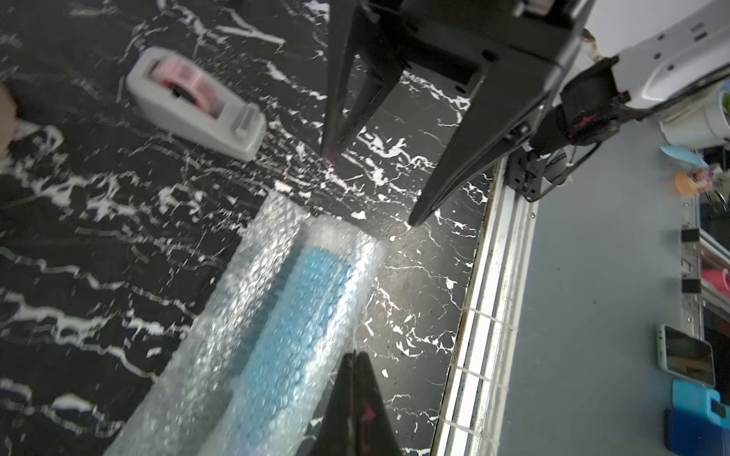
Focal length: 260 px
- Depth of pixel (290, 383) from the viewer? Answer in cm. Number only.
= 21.7
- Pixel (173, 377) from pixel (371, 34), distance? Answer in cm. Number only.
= 30.7
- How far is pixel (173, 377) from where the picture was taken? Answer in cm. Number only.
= 23.8
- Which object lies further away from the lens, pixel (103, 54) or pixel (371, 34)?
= pixel (103, 54)
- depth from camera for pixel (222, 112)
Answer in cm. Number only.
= 25.9
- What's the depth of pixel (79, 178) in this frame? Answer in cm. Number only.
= 23.9
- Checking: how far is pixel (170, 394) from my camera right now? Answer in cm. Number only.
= 23.5
